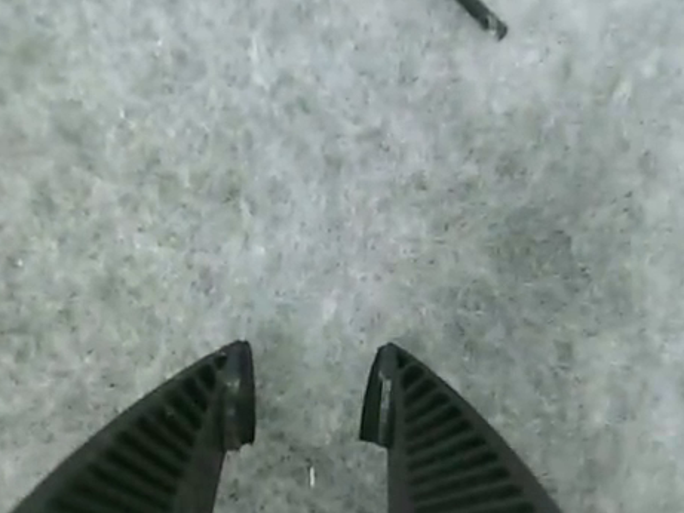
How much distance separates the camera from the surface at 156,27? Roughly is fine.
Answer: 13 centimeters
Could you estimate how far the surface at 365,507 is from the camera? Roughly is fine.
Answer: 14 centimeters
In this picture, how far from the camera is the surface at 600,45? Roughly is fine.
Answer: 15 centimeters
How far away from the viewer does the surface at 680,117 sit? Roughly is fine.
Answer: 16 centimeters
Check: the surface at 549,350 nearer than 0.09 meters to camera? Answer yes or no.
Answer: No
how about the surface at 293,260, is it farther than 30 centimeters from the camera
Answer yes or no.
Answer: No
